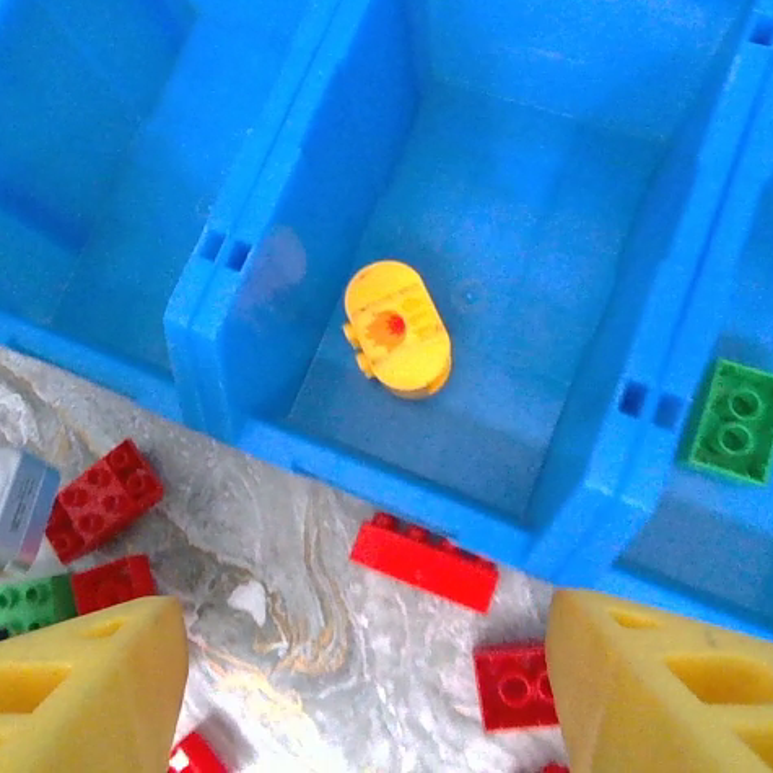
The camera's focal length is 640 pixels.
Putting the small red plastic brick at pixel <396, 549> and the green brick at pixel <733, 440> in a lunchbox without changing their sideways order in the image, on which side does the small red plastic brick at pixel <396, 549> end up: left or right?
left

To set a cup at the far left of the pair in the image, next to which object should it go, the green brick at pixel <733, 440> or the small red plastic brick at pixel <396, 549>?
the small red plastic brick

